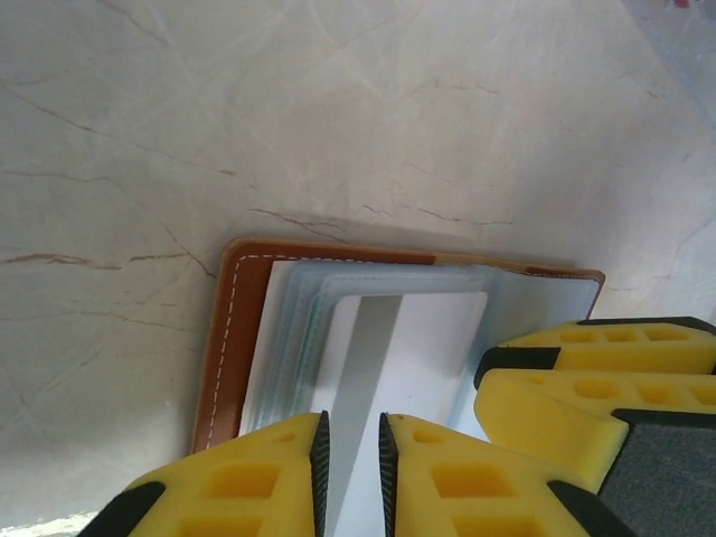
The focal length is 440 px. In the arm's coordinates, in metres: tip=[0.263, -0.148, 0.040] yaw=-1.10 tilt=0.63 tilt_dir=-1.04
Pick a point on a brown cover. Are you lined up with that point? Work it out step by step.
Brown cover: at (231, 337)
Spot straight below the gripper: (323, 404)
Gap right in the image: about -0.017 m
Gap up in the image: about 0.021 m
Image right, in the arm's axes = (cos(yaw), sin(yaw)) = (cos(-1.10), sin(-1.10)) = (0.454, -0.891)
Image up, in the arm's axes = (-sin(yaw), cos(yaw)) = (0.891, 0.454)
Move = gap right * image right + gap up * image up = -0.017 * (0.454, -0.891) + 0.021 * (0.891, 0.454) = (0.011, 0.025) m
New position = tip + move = (0.263, -0.148) + (0.011, 0.025) = (0.274, -0.123) m
Distance to move = sqrt(0.011^2 + 0.025^2) = 0.027 m
Lined up (within 0.02 m)? 0.027 >= 0.02, so no
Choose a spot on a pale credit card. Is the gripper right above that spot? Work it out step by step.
Pale credit card: at (432, 340)
Spot straight below the gripper: (323, 404)
Gap right in the image: about 0.035 m
Gap up in the image: about 0.003 m
Image right, in the arm's axes = (cos(yaw), sin(yaw)) = (cos(-1.10), sin(-1.10)) = (0.454, -0.891)
Image up, in the arm's axes = (-sin(yaw), cos(yaw)) = (0.891, 0.454)
Move = gap right * image right + gap up * image up = 0.035 * (0.454, -0.891) + 0.003 * (0.891, 0.454) = (0.019, -0.030) m
New position = tip + move = (0.263, -0.148) + (0.019, -0.030) = (0.282, -0.178) m
Distance to move = sqrt(0.019^2 + (-0.030)^2) = 0.036 m
Lined up (within 0.02 m)? 0.036 >= 0.02, so no
